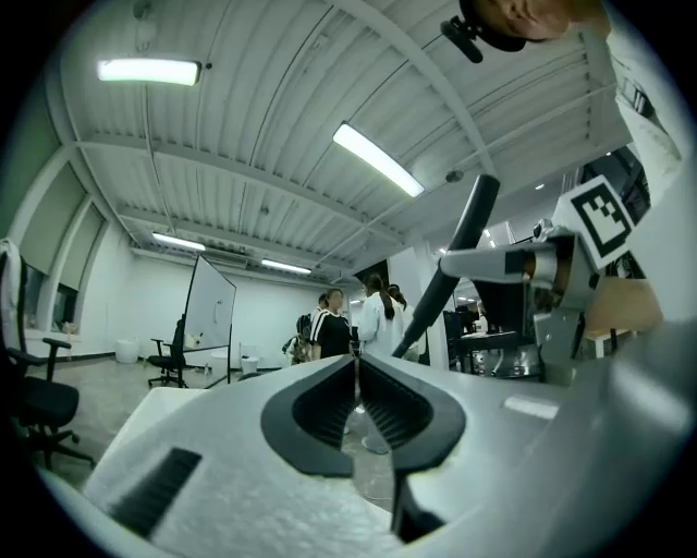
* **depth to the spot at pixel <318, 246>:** 11.9 feet
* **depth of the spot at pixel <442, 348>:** 7.5 feet
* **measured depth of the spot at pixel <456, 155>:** 5.1 feet
